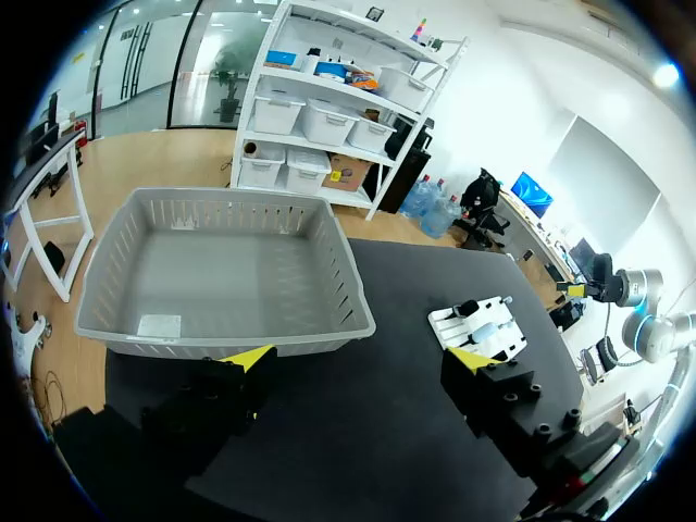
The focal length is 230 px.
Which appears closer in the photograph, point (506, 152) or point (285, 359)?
point (285, 359)

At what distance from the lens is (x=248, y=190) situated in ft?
1.042

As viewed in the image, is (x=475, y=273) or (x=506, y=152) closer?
(x=475, y=273)

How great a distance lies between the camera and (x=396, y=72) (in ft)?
3.507

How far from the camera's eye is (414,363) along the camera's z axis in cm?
31.7

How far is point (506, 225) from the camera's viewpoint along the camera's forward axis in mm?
2053

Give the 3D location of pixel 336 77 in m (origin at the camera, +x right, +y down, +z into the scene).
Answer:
(-0.131, -1.097, 1.004)

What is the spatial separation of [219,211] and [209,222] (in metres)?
0.026

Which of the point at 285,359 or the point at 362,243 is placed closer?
the point at 285,359

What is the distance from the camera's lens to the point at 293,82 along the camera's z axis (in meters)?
1.243

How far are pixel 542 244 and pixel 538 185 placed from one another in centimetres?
91.4

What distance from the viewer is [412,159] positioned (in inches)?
69.27

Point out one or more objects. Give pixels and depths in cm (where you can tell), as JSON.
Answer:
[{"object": "board", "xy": [491, 339]}, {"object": "box", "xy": [326, 261], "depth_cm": 34.5}]

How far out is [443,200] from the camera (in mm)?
2026

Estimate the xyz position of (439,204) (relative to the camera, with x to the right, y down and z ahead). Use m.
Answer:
(0.775, -0.578, 2.051)

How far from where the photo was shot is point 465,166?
2.303 meters

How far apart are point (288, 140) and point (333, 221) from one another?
46.59 inches

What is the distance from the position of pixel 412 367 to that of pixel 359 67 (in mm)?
1564
